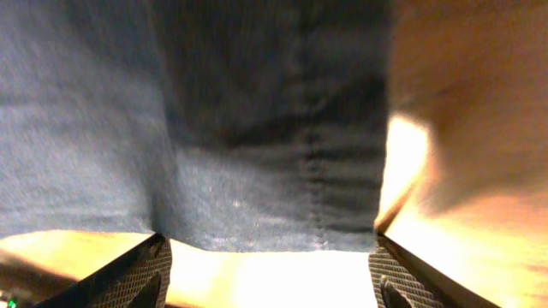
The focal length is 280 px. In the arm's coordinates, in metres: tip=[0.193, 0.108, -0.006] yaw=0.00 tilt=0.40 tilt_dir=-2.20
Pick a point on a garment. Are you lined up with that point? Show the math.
Garment: pixel (193, 109)
Spot straight below the gripper: (276, 233)
Offset right in the image ≈ -0.022 m
Offset up in the image ≈ 0.050 m
Image right, in the arm's axes = (cos(yaw), sin(yaw)) = (cos(0.00), sin(0.00)) = (1.000, 0.000)
Image up, in the arm's axes = (-sin(yaw), cos(yaw)) = (0.000, 1.000)
Move = offset right × image right + offset up × image up = -0.022 × (1.000, 0.000) + 0.050 × (0.000, 1.000) = (-0.022, 0.050) m
New position = tip + move = (0.193, 0.108) + (-0.022, 0.050) = (0.171, 0.158) m
Length of the move = √((-0.022)² + 0.050²) = 0.055 m
Lined up (within 0.02 m)? 0.055 ≥ 0.02, so no
